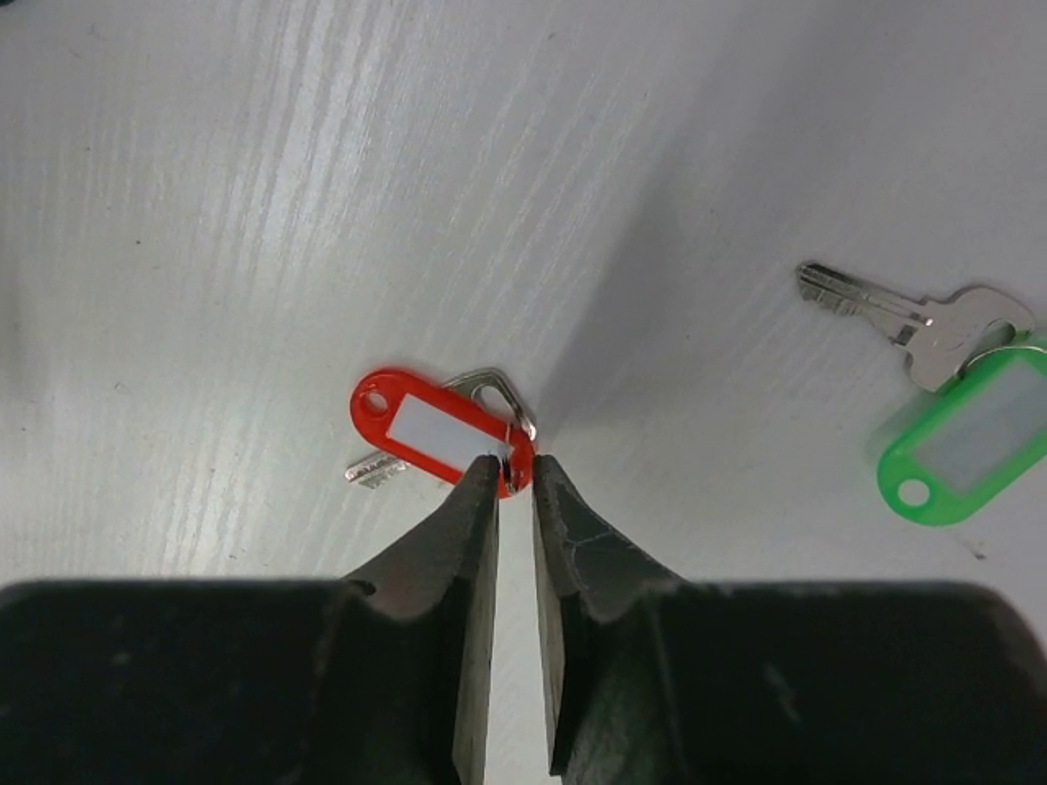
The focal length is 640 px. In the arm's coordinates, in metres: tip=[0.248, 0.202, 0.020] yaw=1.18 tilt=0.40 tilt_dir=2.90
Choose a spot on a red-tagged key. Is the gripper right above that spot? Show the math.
Red-tagged key: at (413, 417)
Where the gripper would land: (518, 444)
Error right in the image ≈ -0.025 m
Error up in the image ≈ 0.006 m
Image right, in the arm's axes = (cos(yaw), sin(yaw)) = (cos(1.18), sin(1.18)) = (0.381, 0.925)
Image up, in the arm's axes = (-sin(yaw), cos(yaw)) = (-0.925, 0.381)
Move = error right * image right + error up * image up = -0.025 * (0.381, 0.925) + 0.006 * (-0.925, 0.381) = (-0.015, -0.021) m
Target = tip + move = (0.248, 0.202) + (-0.015, -0.021) = (0.233, 0.181) m
Length of the move = sqrt((-0.015)^2 + (-0.021)^2) = 0.026 m
Lined up (within 0.02 m)? 0.026 >= 0.02, so no
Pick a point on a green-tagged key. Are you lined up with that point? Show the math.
Green-tagged key: at (979, 440)
Where the gripper would land: (518, 444)
Error right in the image ≈ 0.103 m
Error up in the image ≈ 0.010 m
Image right, in the arm's axes = (cos(yaw), sin(yaw)) = (cos(1.18), sin(1.18)) = (0.381, 0.925)
Image up, in the arm's axes = (-sin(yaw), cos(yaw)) = (-0.925, 0.381)
Move = error right * image right + error up * image up = 0.103 * (0.381, 0.925) + 0.010 * (-0.925, 0.381) = (0.030, 0.099) m
Target = tip + move = (0.248, 0.202) + (0.030, 0.099) = (0.278, 0.301) m
Length of the move = sqrt(0.030^2 + 0.099^2) = 0.103 m
Lined up (within 0.02 m)? 0.103 >= 0.02, so no
